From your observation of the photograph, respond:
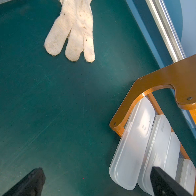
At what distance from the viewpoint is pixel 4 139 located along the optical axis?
0.500 feet

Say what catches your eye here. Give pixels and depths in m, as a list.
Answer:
- white glove (74, 32): 0.236 m

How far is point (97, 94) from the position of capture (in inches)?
10.10

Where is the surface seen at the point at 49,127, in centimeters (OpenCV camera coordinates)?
(-8.3, 4.9, 18.8)

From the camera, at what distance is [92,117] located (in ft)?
0.782

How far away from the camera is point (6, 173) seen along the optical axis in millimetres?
146

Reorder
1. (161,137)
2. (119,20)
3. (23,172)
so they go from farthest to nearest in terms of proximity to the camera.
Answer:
(119,20)
(161,137)
(23,172)

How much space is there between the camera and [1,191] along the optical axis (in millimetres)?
140

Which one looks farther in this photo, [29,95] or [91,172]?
[91,172]

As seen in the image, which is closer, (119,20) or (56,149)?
(56,149)

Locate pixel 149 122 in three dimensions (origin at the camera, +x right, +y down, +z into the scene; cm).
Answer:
(13.8, 6.4, 29.7)

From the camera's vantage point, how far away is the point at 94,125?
239mm

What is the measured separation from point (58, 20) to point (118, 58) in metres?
0.170

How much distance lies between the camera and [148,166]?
0.868 feet

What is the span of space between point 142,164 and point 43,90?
10.55 inches

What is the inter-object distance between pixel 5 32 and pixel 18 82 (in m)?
0.073

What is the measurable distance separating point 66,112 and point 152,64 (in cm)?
36.3

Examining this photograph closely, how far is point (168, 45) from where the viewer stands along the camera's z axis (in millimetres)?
362
